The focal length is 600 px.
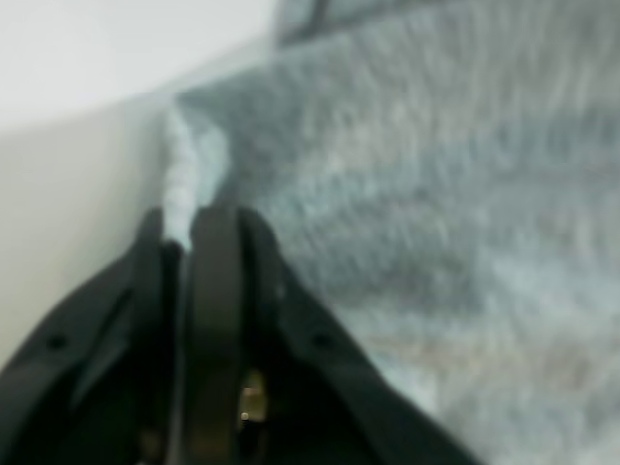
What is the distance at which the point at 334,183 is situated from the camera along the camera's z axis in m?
0.134

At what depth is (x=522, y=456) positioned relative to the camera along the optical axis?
0.523 ft

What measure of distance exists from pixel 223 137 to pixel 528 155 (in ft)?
0.231

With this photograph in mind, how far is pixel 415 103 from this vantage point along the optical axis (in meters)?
0.138

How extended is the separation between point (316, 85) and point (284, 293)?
51mm

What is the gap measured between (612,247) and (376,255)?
6.1cm

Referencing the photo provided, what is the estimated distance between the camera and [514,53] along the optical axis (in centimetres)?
14.4

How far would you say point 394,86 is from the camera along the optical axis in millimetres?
136

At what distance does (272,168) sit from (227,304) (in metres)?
0.045

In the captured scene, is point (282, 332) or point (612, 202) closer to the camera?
point (282, 332)

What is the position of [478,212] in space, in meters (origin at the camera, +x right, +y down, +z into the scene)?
(0.037, -0.004, 0.146)

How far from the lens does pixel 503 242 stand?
0.148 meters

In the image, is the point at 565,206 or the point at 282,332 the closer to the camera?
the point at 282,332

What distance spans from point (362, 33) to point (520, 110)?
0.041 metres

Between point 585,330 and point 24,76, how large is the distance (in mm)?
143

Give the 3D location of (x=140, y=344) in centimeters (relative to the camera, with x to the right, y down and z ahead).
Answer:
(-2.5, 1.7, 8.6)

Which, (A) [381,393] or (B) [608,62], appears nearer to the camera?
(A) [381,393]

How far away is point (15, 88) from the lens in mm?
119

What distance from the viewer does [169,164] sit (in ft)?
0.417

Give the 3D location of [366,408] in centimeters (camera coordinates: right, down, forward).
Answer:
(0.7, 2.2, 7.4)

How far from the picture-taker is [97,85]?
124 millimetres
